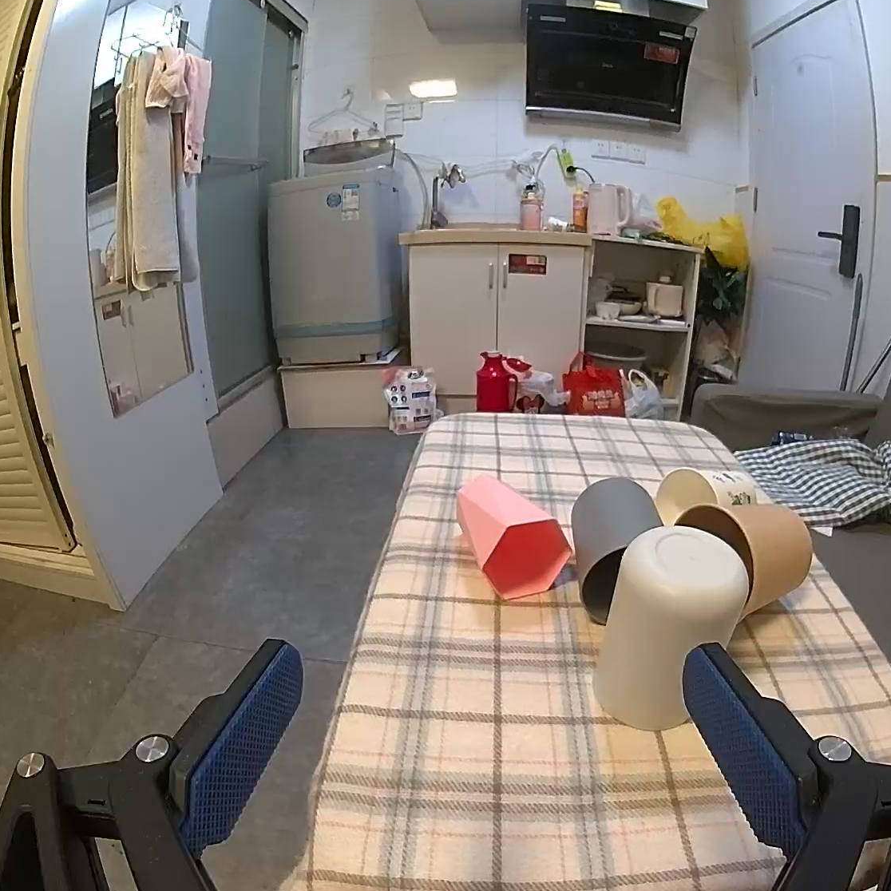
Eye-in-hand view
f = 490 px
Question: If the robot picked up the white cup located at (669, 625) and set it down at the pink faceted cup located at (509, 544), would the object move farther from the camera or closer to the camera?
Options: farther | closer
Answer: farther

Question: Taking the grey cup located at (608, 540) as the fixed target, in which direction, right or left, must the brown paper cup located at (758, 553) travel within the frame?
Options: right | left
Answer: left

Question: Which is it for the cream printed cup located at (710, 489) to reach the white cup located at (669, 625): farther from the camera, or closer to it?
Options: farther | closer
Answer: closer

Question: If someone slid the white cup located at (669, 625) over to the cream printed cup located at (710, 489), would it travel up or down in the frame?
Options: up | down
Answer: up

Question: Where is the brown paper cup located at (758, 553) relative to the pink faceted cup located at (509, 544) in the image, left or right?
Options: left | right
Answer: right

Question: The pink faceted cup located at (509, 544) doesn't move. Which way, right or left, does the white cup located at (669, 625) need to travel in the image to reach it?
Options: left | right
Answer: left

